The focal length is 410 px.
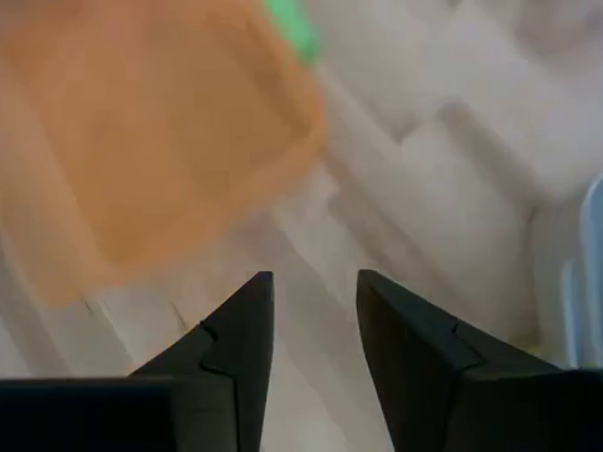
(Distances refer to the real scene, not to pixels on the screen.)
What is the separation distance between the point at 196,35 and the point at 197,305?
182 millimetres

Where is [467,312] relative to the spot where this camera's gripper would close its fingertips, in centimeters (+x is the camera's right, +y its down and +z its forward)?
(8.7, 3.0, 12.6)

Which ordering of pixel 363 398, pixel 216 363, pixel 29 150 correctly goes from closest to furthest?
pixel 216 363
pixel 363 398
pixel 29 150

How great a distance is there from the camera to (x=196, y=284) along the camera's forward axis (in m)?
0.264

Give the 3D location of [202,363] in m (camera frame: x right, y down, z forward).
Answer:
(-0.015, 0.021, 0.062)

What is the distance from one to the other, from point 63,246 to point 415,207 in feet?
0.785

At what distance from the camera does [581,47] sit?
0.237 m

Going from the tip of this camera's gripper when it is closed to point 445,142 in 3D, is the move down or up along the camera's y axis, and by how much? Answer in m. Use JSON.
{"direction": "up", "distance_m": 0.067}

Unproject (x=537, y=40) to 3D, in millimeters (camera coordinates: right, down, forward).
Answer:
(136, -107, 241)

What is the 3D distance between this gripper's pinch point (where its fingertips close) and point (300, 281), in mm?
145

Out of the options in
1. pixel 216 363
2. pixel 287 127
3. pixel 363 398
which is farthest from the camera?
pixel 287 127

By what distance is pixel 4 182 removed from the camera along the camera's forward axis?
0.297 m

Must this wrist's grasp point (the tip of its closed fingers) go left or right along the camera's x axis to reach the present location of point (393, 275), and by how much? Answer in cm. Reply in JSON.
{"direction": "right", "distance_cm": 4.8}

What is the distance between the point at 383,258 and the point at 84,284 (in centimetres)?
20.2

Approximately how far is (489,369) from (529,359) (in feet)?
0.033

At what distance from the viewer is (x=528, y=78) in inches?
9.47

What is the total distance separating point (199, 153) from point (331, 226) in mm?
100

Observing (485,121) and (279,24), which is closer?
(485,121)

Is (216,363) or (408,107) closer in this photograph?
(216,363)

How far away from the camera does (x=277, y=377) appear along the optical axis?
0.251m

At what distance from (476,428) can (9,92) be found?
0.371 metres

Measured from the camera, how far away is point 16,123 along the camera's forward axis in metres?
0.299

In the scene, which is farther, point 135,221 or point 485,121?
point 135,221

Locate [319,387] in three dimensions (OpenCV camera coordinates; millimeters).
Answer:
(11, 96, 246)

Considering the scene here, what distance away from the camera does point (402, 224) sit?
0.807 ft

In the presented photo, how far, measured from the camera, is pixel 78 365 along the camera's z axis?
0.274 meters

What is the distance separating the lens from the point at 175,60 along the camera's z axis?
280 millimetres
